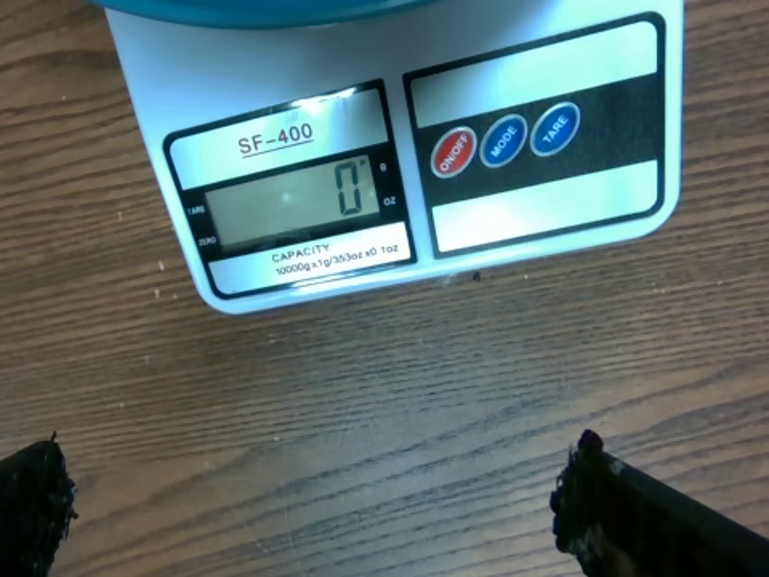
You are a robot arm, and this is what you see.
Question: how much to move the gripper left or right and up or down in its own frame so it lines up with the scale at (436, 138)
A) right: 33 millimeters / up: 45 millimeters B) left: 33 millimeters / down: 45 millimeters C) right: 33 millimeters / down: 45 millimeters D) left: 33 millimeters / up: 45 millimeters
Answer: A) right: 33 millimeters / up: 45 millimeters

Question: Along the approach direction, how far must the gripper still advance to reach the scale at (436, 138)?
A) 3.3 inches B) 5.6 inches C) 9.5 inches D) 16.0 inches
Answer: A) 3.3 inches

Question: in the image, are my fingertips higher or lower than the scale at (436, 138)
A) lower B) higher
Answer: A) lower

